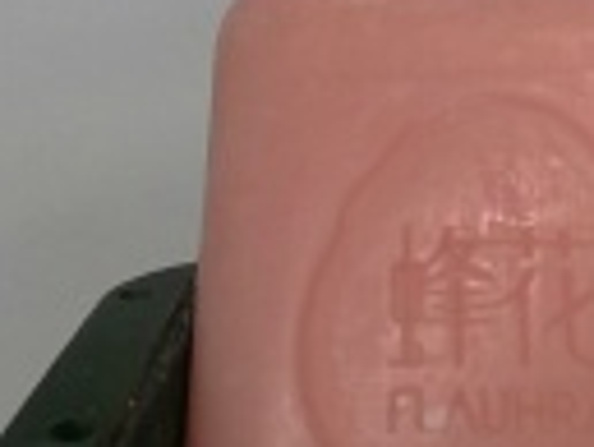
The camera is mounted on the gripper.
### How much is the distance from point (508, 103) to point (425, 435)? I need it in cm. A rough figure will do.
3 centimeters

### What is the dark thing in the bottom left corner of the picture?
It is a dark green, angular object with small dark holes or spots on it, possibly part of the gripper.

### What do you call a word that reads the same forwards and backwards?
A palindrome

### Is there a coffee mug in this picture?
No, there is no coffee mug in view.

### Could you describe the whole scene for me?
A pink bar with rounded corners fills much of the right side, with an oval outline and raised lettering pressed into its surface. A dark green, angular object sits at the lower left, and the background is plain grey. The picture is close up and a bit blurry.

